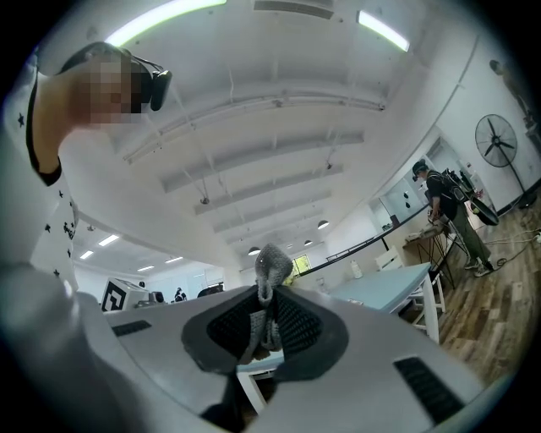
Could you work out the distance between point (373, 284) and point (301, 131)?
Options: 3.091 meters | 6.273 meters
3.091 meters
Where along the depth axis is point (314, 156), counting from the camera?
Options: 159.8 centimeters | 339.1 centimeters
339.1 centimeters
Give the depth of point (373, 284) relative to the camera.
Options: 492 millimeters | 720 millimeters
720 millimeters
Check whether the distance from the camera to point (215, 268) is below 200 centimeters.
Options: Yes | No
No
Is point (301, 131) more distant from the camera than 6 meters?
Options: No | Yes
No
